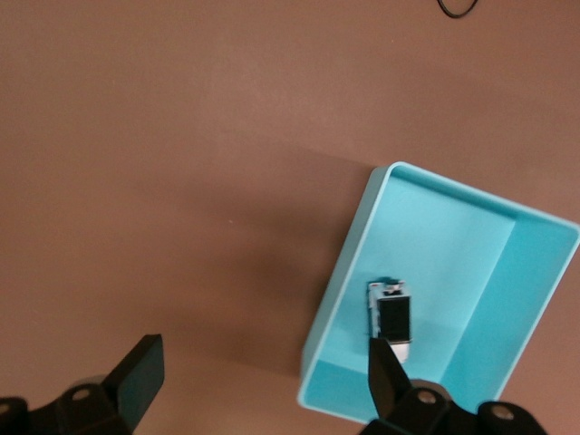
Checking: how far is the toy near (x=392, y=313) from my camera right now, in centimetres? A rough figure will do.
I'd estimate 46 cm.
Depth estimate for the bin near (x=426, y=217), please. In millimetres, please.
Estimated at 488 mm.
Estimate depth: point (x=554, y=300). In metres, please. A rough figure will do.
The depth is 0.51 m.
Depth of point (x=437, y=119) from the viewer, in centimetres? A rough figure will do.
46 cm.
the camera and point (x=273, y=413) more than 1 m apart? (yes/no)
No.
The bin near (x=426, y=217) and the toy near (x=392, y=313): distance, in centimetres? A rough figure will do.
Somewhere around 14 cm.
